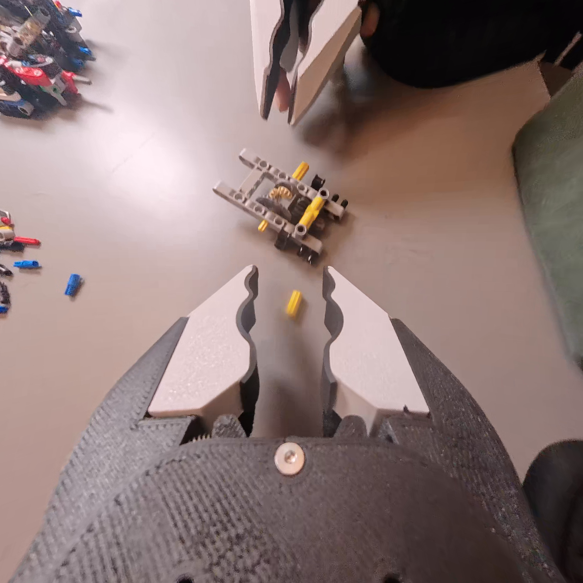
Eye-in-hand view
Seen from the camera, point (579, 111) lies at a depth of 6.2 inches.
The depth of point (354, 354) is 3.1 inches.
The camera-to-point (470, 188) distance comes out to 7.7 inches.
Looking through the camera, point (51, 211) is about 7.5 inches away.
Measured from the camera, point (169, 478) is 1.9 inches away.
